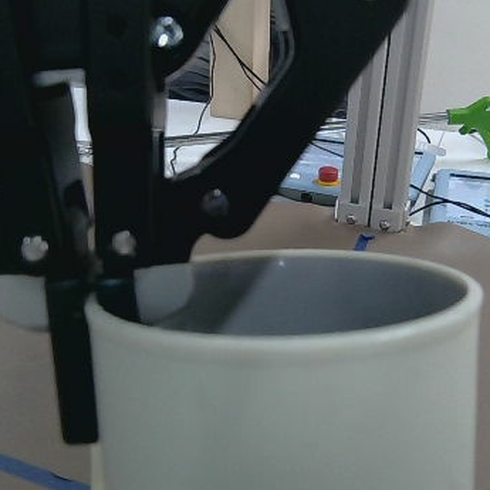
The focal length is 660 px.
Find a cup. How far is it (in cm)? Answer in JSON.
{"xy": [287, 423], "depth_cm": 10.2}
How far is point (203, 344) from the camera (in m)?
0.107
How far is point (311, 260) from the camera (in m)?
0.157
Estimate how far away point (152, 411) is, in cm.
12.3
